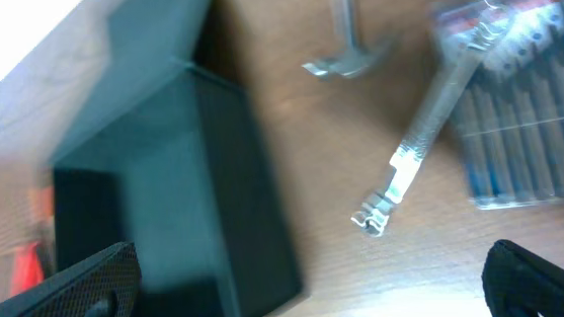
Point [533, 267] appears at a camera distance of 0.072 metres.
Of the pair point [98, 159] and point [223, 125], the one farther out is point [98, 159].
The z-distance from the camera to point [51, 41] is 0.549 metres.
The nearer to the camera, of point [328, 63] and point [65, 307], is point [65, 307].
